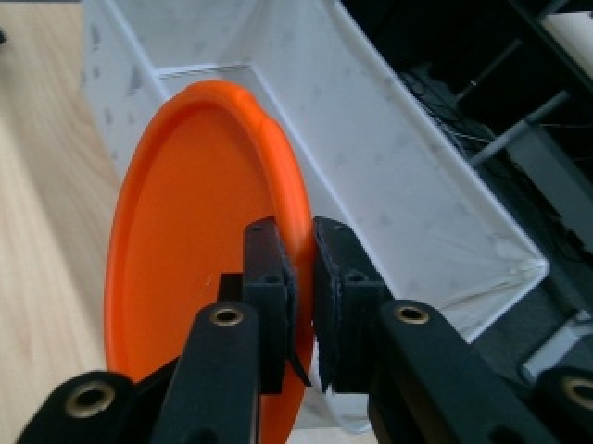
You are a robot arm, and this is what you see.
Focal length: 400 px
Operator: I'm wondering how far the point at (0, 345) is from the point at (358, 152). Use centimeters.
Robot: 44.6 centimeters
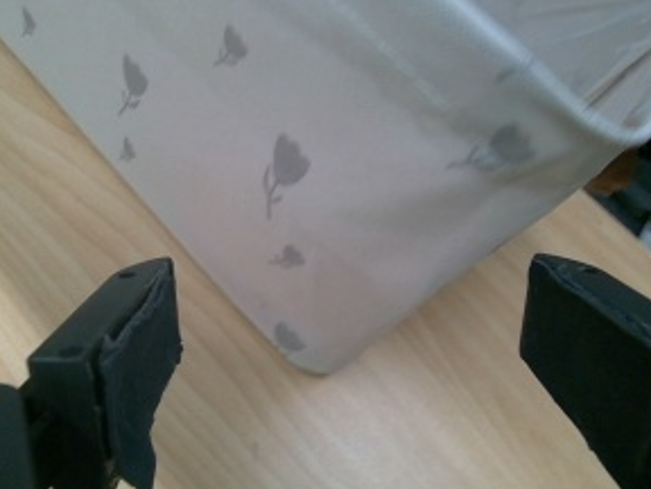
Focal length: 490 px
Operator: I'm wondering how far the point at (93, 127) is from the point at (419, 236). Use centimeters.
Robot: 20.5 centimeters
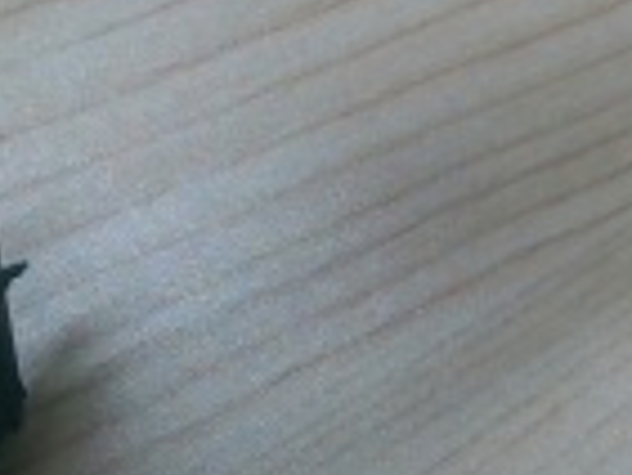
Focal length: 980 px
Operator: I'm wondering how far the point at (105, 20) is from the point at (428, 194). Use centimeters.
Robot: 4.7 centimeters
